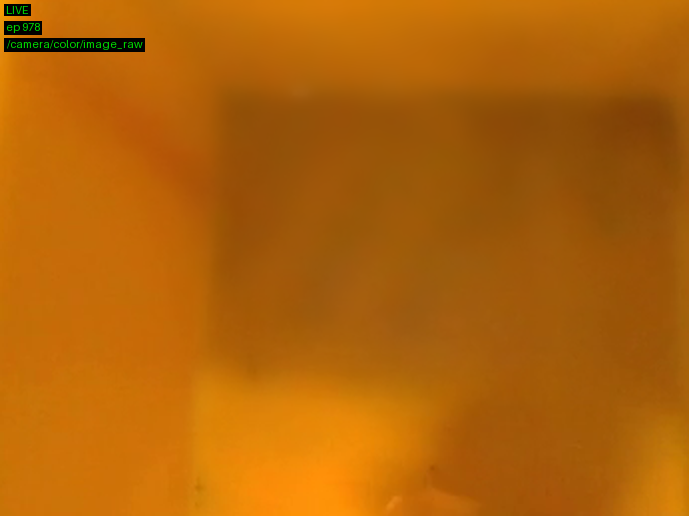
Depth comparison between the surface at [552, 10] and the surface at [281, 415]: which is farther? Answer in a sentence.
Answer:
Seen from the camera, of the surface at [552, 10] and the surface at [281, 415] the further one is the surface at [281, 415].
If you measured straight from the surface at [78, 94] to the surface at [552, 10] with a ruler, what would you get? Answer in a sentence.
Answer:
The segment joining the surface at [78, 94] and the surface at [552, 10] has a length of 77 mm.
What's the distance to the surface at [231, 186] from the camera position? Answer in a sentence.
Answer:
The depth of the surface at [231, 186] is 169 mm.
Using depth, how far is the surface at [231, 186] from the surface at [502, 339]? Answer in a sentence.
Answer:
The distance separating the surface at [231, 186] and the surface at [502, 339] is roughly 66 mm.
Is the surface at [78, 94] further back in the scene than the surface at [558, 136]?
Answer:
no
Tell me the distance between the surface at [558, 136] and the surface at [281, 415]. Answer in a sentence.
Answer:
From the surface at [558, 136] to the surface at [281, 415] it is 81 mm.
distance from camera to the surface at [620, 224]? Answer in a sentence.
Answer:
The estimated depth of the surface at [620, 224] from the camera is 156 mm.
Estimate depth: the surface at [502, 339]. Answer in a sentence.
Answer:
The camera is separated from the surface at [502, 339] by 155 mm.
